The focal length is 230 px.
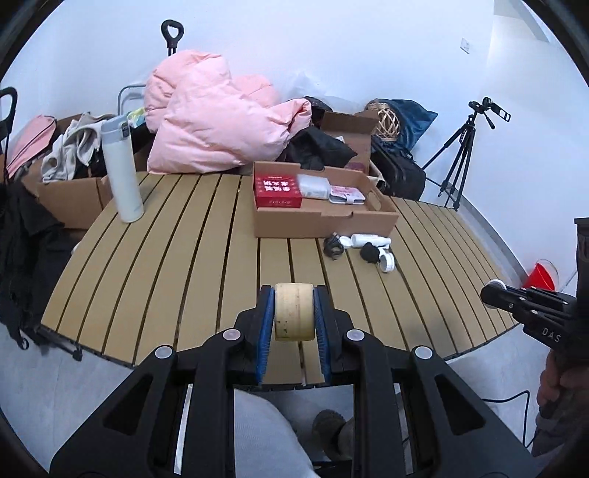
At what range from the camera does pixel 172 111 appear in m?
0.473

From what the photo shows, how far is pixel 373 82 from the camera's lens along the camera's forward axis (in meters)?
0.867

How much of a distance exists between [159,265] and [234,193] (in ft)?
0.841

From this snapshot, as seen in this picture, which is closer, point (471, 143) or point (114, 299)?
point (114, 299)

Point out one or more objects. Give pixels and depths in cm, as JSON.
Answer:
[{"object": "tall white flask", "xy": [121, 169], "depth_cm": 32.1}, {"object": "cream tape roll", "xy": [294, 312], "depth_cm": 10.8}, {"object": "slatted table", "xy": [176, 264], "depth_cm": 34.6}, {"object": "tripod", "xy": [460, 161], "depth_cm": 99.4}, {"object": "pink duvet", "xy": [217, 128], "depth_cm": 49.8}]

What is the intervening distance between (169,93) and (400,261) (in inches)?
31.71

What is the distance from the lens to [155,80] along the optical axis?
1.700 ft

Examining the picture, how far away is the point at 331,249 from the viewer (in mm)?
419

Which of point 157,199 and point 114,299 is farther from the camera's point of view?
point 157,199

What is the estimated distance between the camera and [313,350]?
281 millimetres

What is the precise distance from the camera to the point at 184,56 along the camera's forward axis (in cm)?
52.3

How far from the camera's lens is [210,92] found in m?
0.478

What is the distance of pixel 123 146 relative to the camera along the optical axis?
29.9 cm

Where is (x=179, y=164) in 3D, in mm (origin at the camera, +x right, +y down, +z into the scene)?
(-296, -184, 529)

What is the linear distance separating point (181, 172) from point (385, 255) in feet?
1.811

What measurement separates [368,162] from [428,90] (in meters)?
0.693

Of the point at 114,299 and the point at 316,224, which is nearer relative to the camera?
the point at 114,299

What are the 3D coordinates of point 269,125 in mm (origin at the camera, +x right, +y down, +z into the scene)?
(-60, -286, 548)
